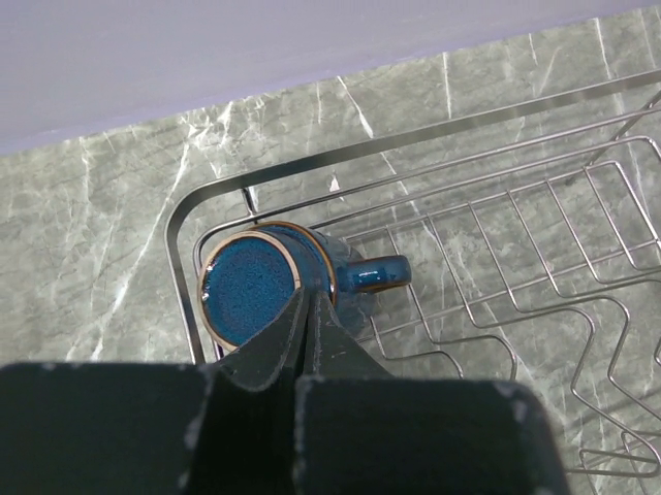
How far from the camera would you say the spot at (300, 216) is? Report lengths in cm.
approx. 28.3 centimeters
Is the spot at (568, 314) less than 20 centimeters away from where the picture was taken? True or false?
false
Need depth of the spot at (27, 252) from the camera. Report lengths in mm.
approx. 259 millimeters
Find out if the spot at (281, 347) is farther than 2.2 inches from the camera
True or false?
true
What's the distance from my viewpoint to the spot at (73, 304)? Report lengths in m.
approx. 0.254 meters
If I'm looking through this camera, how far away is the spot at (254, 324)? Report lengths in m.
approx. 0.162 meters
